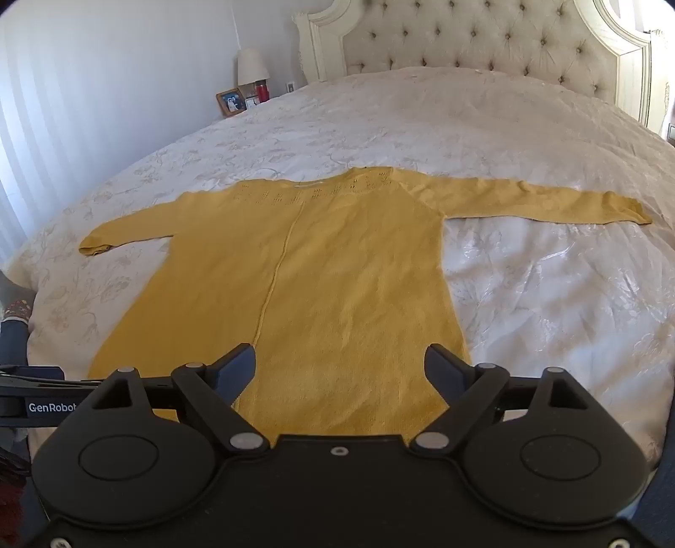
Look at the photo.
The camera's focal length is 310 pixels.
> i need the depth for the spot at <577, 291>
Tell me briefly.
I'd say 26.3 centimetres.
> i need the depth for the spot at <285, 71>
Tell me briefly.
I'd say 155.0 centimetres.
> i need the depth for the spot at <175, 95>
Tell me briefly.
I'd say 132.9 centimetres.
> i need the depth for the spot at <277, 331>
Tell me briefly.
I'd say 27.6 centimetres.
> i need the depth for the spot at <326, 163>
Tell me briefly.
I'd say 58.4 centimetres.
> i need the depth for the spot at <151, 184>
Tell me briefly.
I'd say 66.2 centimetres.
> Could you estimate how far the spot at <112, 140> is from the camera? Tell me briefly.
Approximately 112.0 centimetres.
